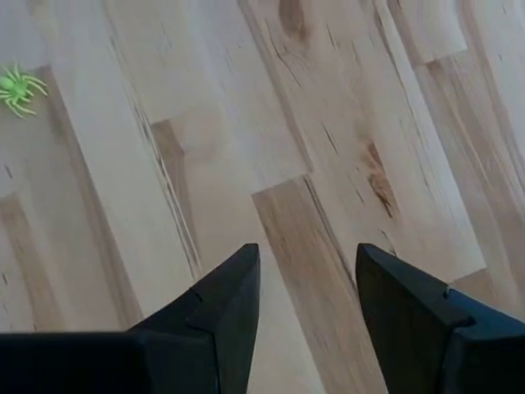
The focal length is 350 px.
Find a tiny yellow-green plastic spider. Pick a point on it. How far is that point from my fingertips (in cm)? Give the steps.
Where the fingertips would meet: pixel (316, 257), depth ≈ 10.9 cm
Tiny yellow-green plastic spider: pixel (16, 81), depth ≈ 21.6 cm
Forward = object depth - fingertip depth = 21.6 - 10.9 = 10.7 cm
Right of the fingertips ≈ -17.4 cm
Down from the fingertips ≈ -8.9 cm
Total distance = √(forward² + right² + down²) = √(10.7² + (-17.4)² + (-8.9)²) = 22.3 cm
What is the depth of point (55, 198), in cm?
21.5
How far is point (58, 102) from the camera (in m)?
0.218
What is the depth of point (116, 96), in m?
0.221
